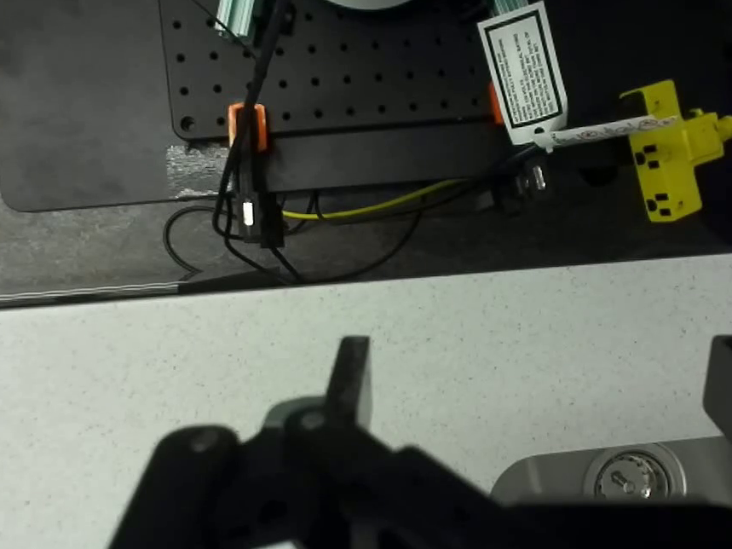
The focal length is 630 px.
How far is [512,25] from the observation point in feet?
1.532

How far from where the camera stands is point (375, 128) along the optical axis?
53.7 cm

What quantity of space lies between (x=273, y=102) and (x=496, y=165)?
19.2 cm

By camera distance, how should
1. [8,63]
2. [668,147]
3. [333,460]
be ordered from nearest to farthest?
1. [333,460]
2. [668,147]
3. [8,63]

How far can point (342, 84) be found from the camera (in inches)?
20.75

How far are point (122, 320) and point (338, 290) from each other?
0.172 m

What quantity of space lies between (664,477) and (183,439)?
51.2cm

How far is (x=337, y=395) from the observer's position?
127 mm

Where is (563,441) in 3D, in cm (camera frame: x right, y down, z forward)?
(16.6, 14.0, 51.1)

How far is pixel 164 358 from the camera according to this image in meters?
0.513

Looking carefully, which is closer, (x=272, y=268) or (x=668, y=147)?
(x=668, y=147)

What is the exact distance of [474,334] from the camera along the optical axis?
0.510 m

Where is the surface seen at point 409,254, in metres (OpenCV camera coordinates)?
(0.106, -0.048, 1.504)

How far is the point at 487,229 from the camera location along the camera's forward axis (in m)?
1.496

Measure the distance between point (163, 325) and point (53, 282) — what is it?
1.183m

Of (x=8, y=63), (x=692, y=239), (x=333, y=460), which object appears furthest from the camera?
(x=692, y=239)

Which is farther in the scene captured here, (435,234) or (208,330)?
(435,234)

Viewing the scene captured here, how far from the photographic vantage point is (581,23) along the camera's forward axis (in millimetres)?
525

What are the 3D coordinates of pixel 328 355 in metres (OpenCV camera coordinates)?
(-0.030, 0.066, 0.512)

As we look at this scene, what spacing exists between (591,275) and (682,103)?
0.563 ft

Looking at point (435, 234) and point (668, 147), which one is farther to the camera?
point (435, 234)

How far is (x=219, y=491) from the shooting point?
0.099m

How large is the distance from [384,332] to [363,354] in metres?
0.371
